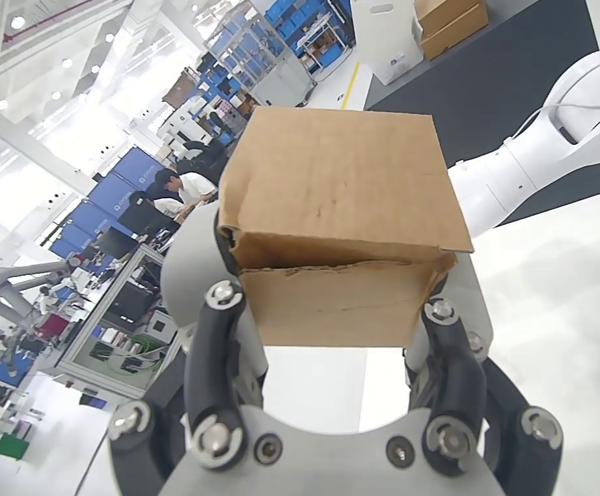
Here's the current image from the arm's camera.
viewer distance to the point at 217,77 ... 704.1 cm.
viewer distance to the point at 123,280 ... 299.2 cm.
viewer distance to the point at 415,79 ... 101.2 cm.
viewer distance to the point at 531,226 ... 64.3 cm.
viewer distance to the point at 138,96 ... 730.6 cm.
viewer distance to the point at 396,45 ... 103.7 cm.
